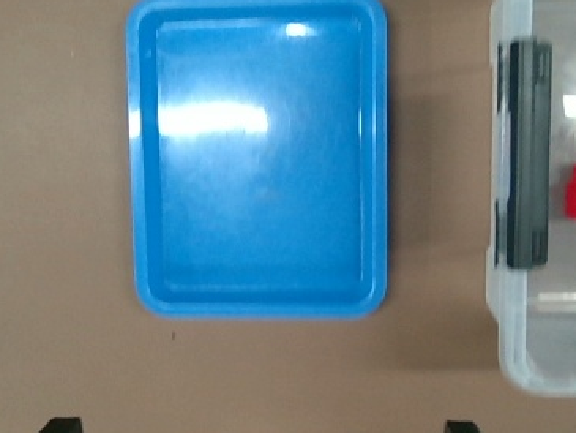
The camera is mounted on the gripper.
Operator: Find the distance between point (160, 266) and the camera.
(1) 131.3 centimeters
(2) 16.9 centimeters
(3) 66.3 centimeters
(4) 33.5 centimeters
Robot: (3) 66.3 centimeters
Operator: Is point (502, 239) nearer the camera than the empty blue tray @ (259, 154) is?
(1) No
(2) Yes
Robot: (2) Yes
Operator: For the log: distance between point (502, 239) and the empty blue tray @ (259, 154)?
(1) 27.6 centimeters
(2) 12.8 centimeters
(3) 5.9 centimeters
Robot: (1) 27.6 centimeters
